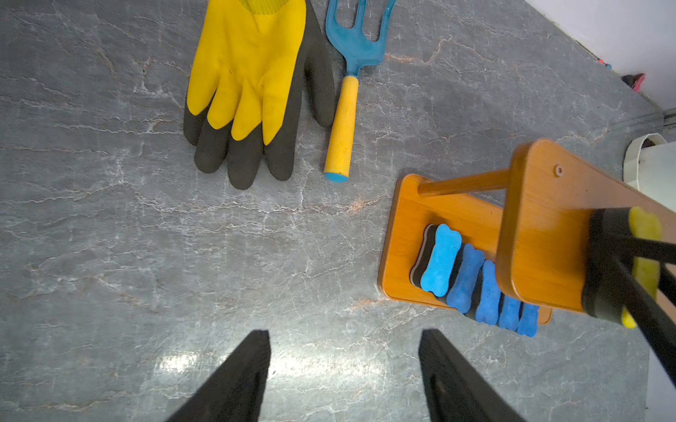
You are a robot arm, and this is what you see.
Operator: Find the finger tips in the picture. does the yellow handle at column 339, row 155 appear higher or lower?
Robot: higher
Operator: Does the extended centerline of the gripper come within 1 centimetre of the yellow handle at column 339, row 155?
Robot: no
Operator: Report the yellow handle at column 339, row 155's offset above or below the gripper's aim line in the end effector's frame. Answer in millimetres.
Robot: 27 up
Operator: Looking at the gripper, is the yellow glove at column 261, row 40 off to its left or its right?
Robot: left
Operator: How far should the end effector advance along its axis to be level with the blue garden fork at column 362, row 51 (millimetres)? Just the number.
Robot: 235
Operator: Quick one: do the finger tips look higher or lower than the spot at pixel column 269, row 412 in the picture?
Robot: higher
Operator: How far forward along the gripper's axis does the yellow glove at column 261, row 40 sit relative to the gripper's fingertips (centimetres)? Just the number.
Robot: 19.5
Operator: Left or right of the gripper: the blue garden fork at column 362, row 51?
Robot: right
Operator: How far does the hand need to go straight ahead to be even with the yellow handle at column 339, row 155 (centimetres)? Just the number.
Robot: 16.4
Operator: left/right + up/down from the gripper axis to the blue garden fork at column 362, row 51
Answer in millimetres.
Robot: 24 to the right, then 113 up
